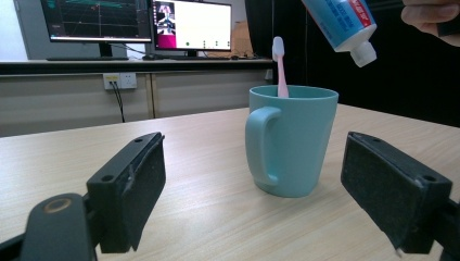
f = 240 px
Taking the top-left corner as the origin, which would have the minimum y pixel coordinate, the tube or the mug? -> The tube.
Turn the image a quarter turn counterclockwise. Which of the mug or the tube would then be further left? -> The tube.
